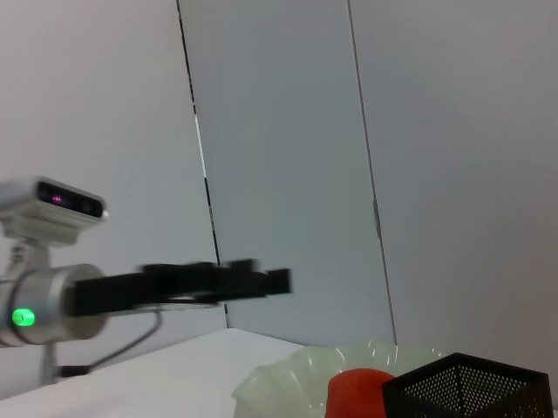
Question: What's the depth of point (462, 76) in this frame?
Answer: Its depth is about 0.529 m.

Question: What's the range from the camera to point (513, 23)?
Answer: It's 0.480 m away.

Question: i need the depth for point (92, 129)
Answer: Point (92, 129) sits about 0.865 m away.

